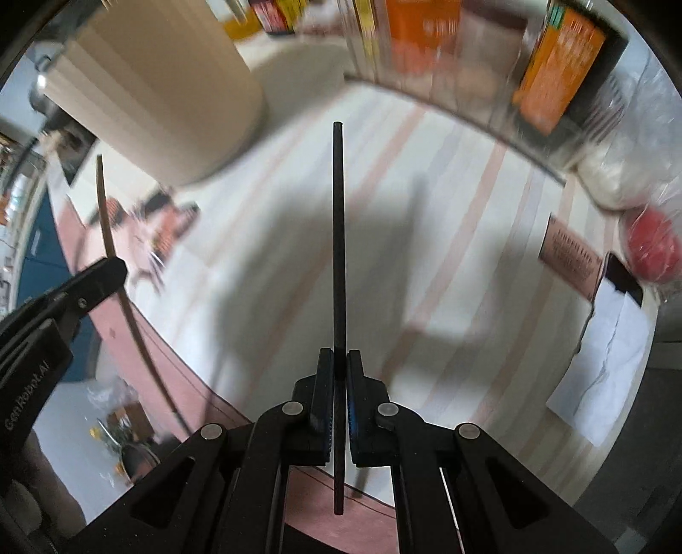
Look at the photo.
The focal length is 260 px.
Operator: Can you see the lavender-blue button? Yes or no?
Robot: no
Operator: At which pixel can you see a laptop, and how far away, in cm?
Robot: not in frame
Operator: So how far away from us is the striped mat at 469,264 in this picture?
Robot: 19 centimeters
